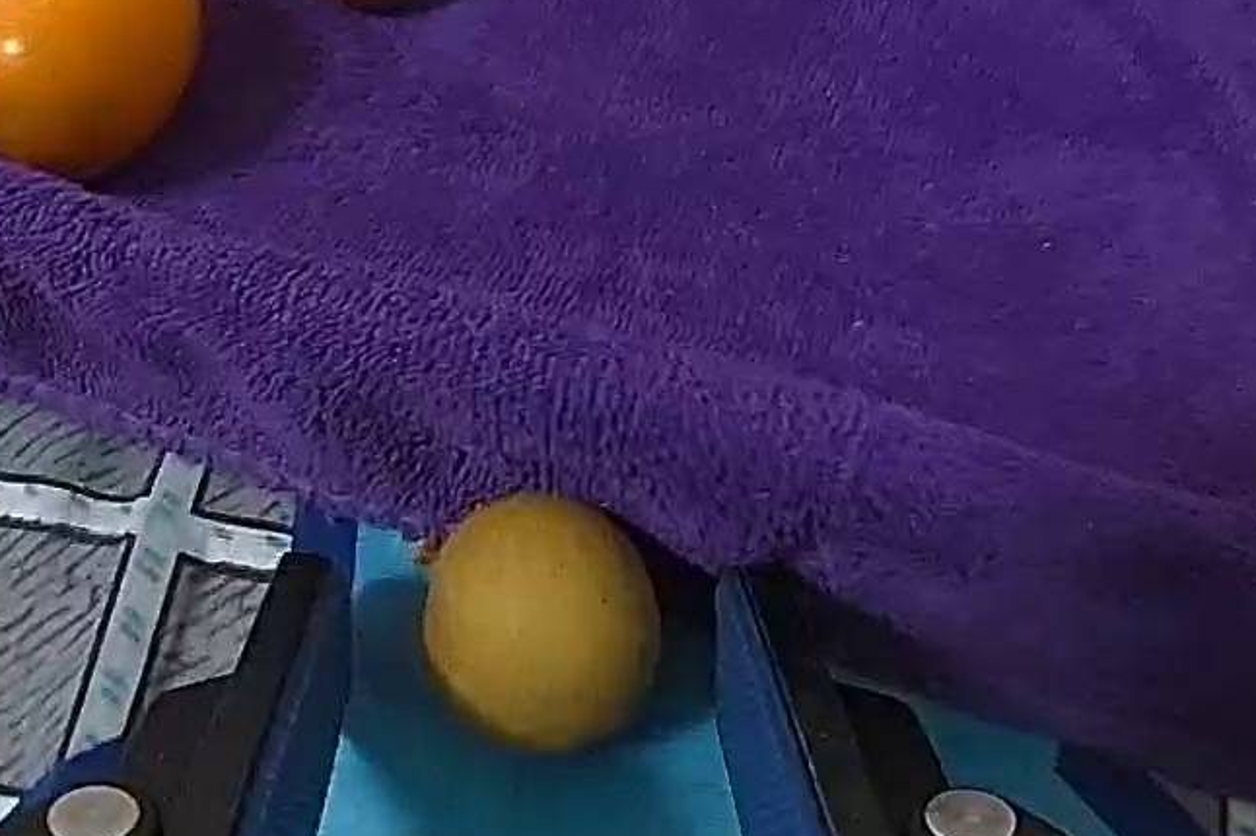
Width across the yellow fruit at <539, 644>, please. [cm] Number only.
2.3
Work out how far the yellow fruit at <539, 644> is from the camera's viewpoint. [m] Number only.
0.107
